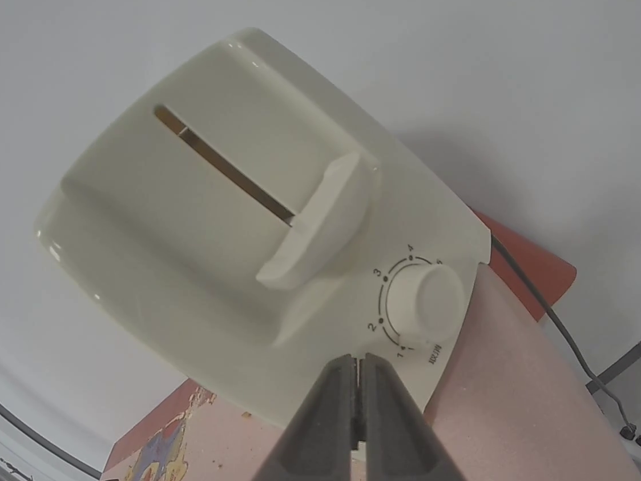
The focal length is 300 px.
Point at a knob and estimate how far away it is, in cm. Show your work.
Position in the image: (424, 294)
Edges: (424, 341), (426, 264)
Size in pixels = sqrt((426 - 424)^2 + (341 - 264)^2) = 77 px
True size: about 2.7 cm
Depth = focal length * true size / size in pixels = 300 * 2.7 / 77 = 10.5 cm
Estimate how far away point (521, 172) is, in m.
0.292
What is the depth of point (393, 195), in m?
0.116
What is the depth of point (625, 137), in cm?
27.4
